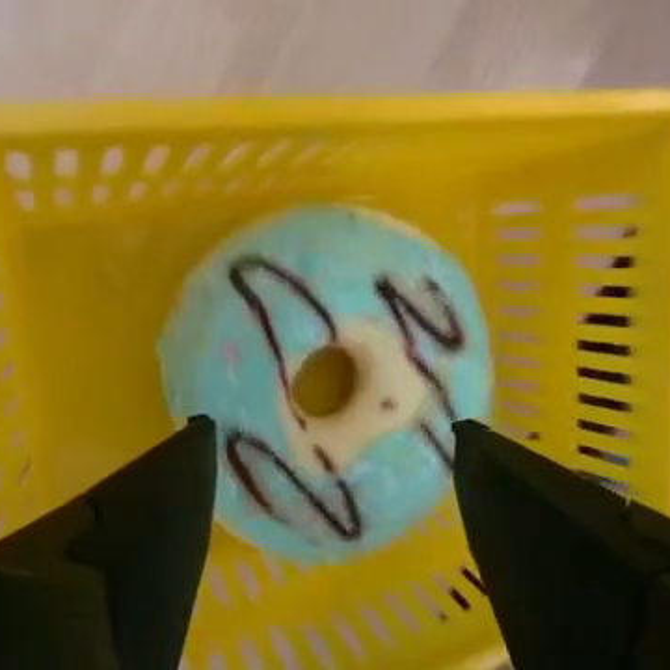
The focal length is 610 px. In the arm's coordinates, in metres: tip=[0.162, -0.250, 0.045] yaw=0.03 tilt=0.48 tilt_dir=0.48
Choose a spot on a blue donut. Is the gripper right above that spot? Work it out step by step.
Blue donut: pixel (328, 278)
Going straight down, the gripper lands at: (296, 426)
Gap right in the image ≈ 0.008 m
Gap up in the image ≈ 0.030 m
Image right, in the arm's axes = (cos(yaw), sin(yaw)) = (cos(0.03), sin(0.03)) = (1.000, 0.030)
Image up, in the arm's axes = (-sin(yaw), cos(yaw)) = (-0.030, 1.000)
Move = gap right × image right + gap up × image up = 0.008 × (1.000, 0.030) + 0.030 × (-0.030, 1.000) = (0.007, 0.030) m
Goal = tip + move = (0.162, -0.250) + (0.007, 0.030) = (0.169, -0.220) m
Length of the move = √(0.007² + 0.030²) = 0.031 m
Lined up (within 0.02 m)? 0.031 ≥ 0.02, so no
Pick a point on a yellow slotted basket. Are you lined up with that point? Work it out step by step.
Yellow slotted basket: pixel (41, 211)
Going straight down, the gripper lands at: (296, 426)
Gap right in the image ≈ -0.044 m
Gap up in the image ≈ 0.044 m
Image right, in the arm's axes = (cos(yaw), sin(yaw)) = (cos(0.03), sin(0.03)) = (1.000, 0.030)
Image up, in the arm's axes = (-sin(yaw), cos(yaw)) = (-0.030, 1.000)
Move = gap right × image right + gap up × image up = -0.044 × (1.000, 0.030) + 0.044 × (-0.030, 1.000) = (-0.045, 0.043) m
Goal = tip + move = (0.162, -0.250) + (-0.045, 0.043) = (0.117, -0.207) m
Length of the move = √((-0.045)² + 0.043²) = 0.062 m
Lined up (within 0.02 m)? 0.062 ≥ 0.02, so no
